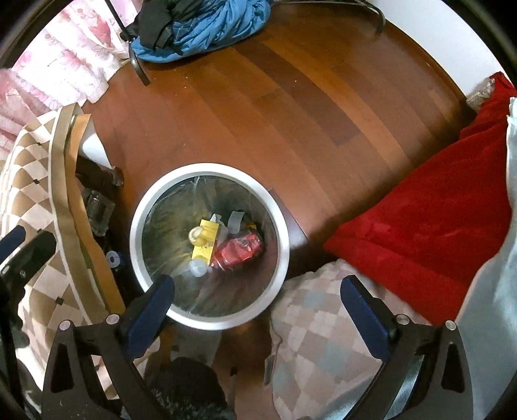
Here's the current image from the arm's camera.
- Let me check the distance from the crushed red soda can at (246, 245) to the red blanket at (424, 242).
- About 34.7cm
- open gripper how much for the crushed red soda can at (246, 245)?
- About 6.2cm
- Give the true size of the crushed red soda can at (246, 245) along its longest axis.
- About 12.9cm
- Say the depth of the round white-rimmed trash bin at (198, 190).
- About 33.5cm
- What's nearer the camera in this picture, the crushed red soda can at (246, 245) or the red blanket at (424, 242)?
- The red blanket
